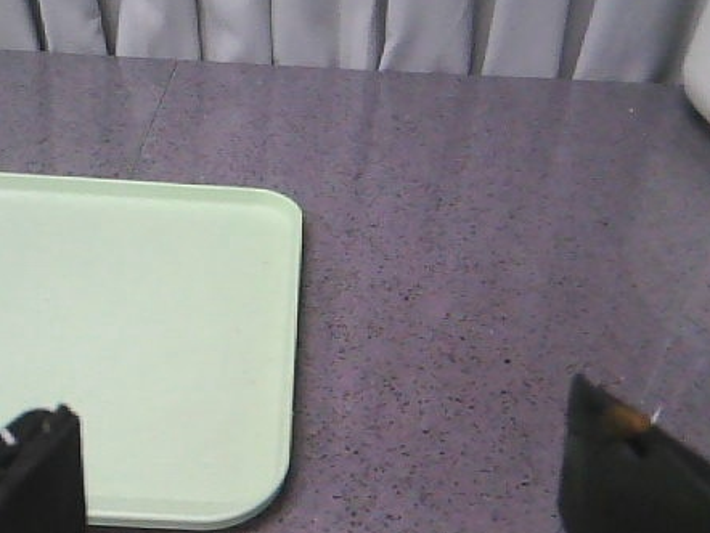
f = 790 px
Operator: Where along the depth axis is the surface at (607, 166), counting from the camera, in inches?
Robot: Maybe 24.5 in.
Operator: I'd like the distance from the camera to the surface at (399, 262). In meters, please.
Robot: About 0.494 m from the camera.
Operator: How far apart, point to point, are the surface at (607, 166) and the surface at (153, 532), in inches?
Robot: I get 17.6 in.
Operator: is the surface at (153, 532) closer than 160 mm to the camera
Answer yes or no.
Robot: No.
